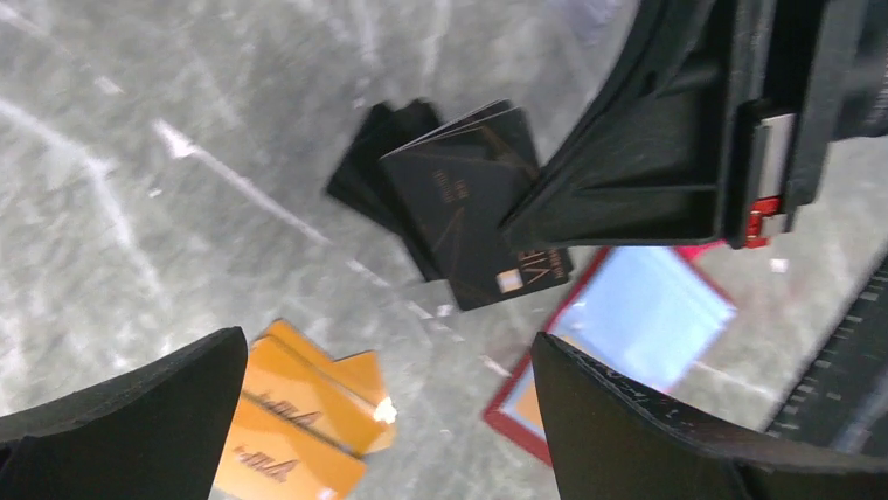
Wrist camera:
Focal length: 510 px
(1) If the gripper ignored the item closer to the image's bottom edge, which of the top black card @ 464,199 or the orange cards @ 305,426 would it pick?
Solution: The top black card
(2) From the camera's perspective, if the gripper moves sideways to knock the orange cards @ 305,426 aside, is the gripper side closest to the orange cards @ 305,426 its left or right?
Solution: Left
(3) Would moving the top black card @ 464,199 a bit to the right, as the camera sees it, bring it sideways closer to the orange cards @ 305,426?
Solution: No
